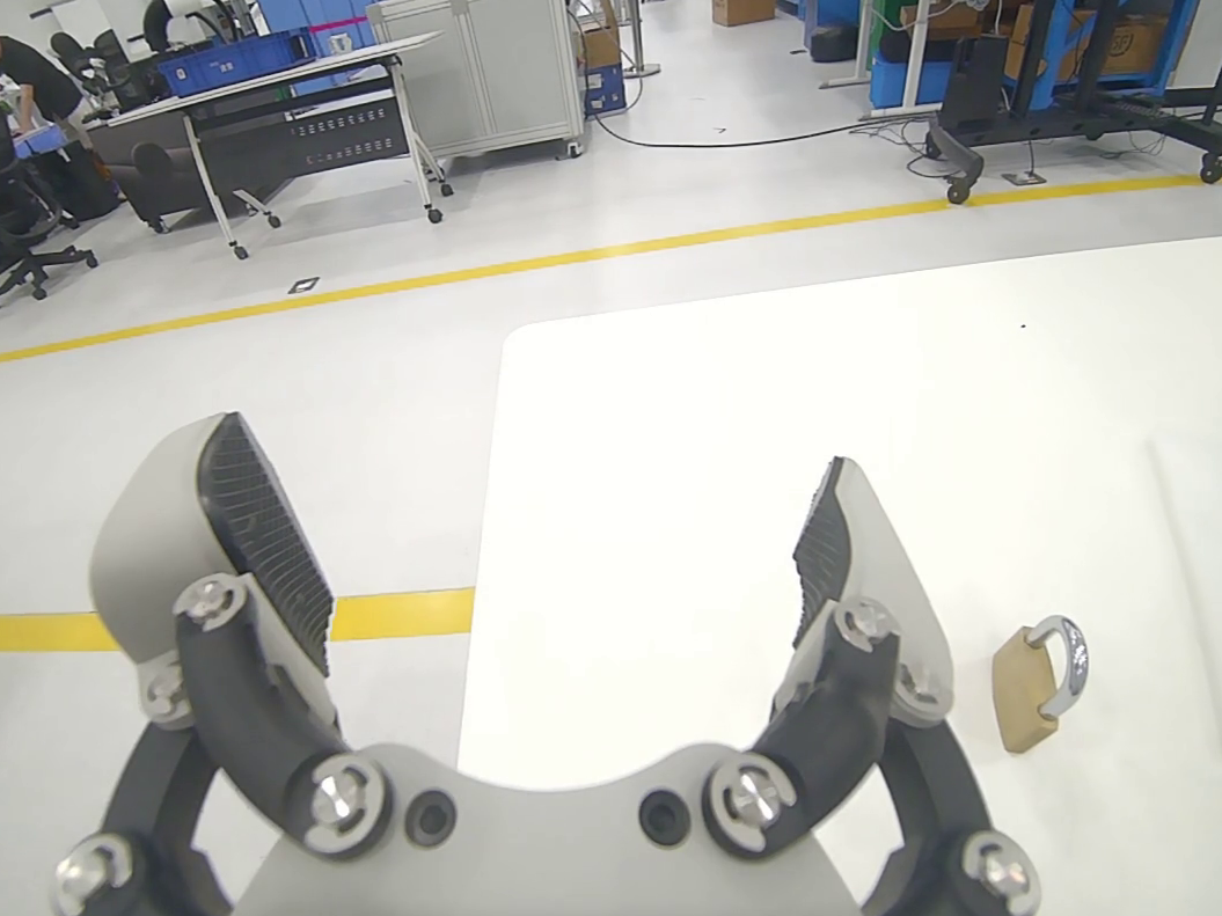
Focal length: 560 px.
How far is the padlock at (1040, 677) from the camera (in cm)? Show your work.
Actual span ≈ 4.6 cm
Opposite edges: (1040, 622), (1040, 740)
Apparent span = 740 - 622 = 118 px
Distance from the camera = focal length · actual span / apparent span = 560 · 4.6 / 118 = 21.8 cm
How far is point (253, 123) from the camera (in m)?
2.504
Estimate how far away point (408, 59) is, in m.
2.638
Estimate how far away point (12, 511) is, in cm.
162.8
